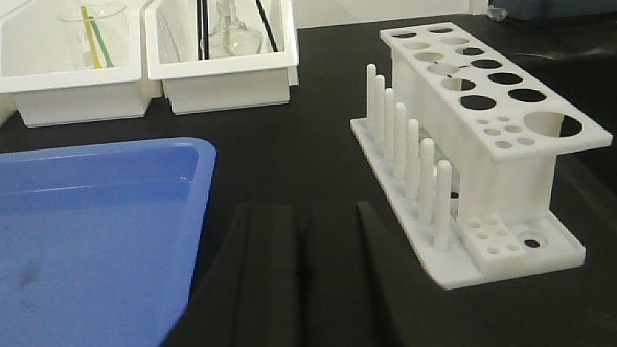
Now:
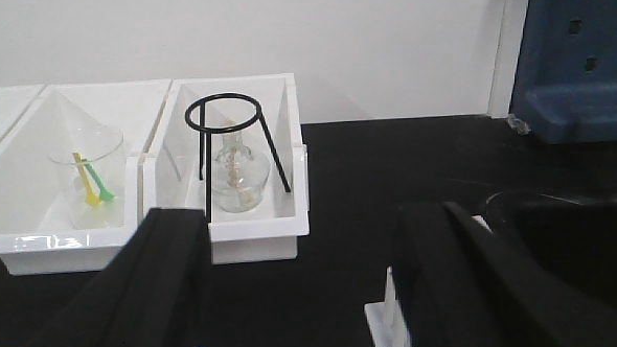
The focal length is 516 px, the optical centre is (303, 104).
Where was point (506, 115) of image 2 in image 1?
[486, 10]
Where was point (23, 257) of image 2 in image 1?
[38, 101]
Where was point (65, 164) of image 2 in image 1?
[73, 21]
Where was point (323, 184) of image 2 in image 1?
[314, 61]
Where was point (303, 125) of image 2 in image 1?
[296, 31]
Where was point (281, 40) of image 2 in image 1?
out of view
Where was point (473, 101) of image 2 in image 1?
[454, 1]
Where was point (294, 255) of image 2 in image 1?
[286, 99]
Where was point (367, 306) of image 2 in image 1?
[352, 121]
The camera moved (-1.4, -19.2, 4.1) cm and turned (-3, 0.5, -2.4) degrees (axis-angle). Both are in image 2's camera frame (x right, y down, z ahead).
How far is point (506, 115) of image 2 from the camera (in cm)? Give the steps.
Same point in image 1: (486, 10)
Lens distortion: small
Corrected for the turn = (486, 10) rotated by (3, -0.5, 2.4) degrees = (487, -10)
Parallax in y = -10 - 115 = -125 px
Pixels from centre = -10 - 104 = -114 px
Depth = (focal length × move down - pixels from centre × move ahead) / parallax = (516 × (-19.2) - (-114) × 4.1) / (-125) = (-9907.2 - (-467.4)) / (-125) = -9439.8 / (-125) = 75.5 cm
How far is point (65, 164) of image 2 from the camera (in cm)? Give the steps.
Same point in image 1: (73, 21)
Lens distortion: small
Corrected for the turn = (73, 21) rotated by (3, -0.5, 2.4) degrees = (69, -17)
Parallax in y = -17 - 164 = -181 px
Pixels from centre = -17 - 104 = -121 px
Depth = (focal length × move down - pixels from centre × move ahead) / parallax = (516 × (-19.2) - (-121) × 4.1) / (-181) = (-9907.2 - (-496.1)) / (-181) = -9411.1 / (-181) = 52.0 cm
